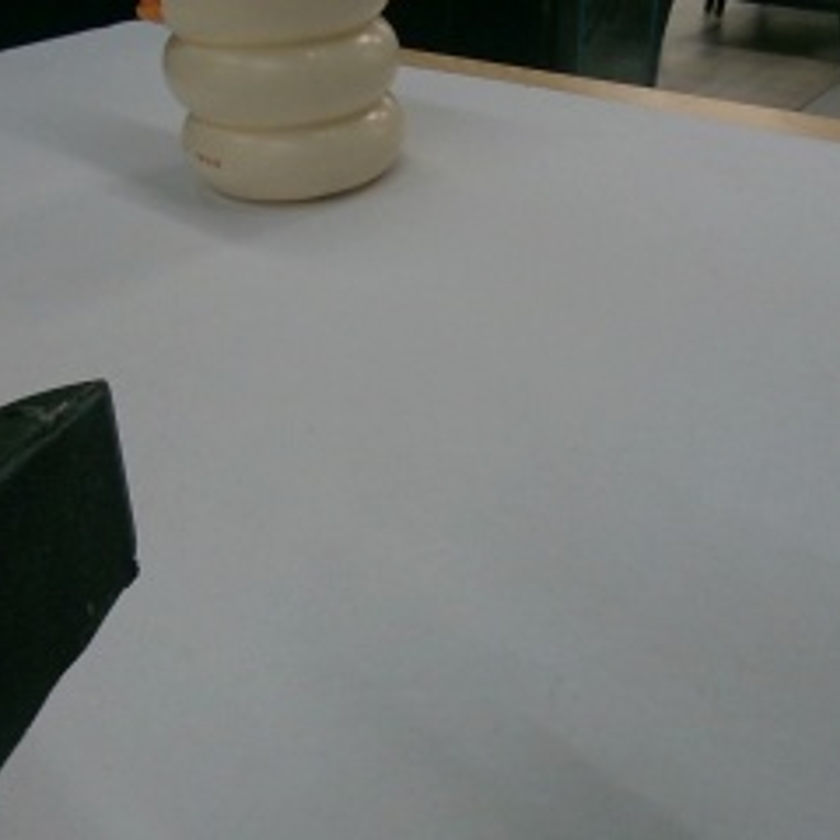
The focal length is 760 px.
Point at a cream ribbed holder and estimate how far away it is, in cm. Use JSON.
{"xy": [278, 64], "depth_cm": 29.8}
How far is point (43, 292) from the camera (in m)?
0.284
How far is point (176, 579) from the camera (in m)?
0.174
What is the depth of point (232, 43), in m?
0.296
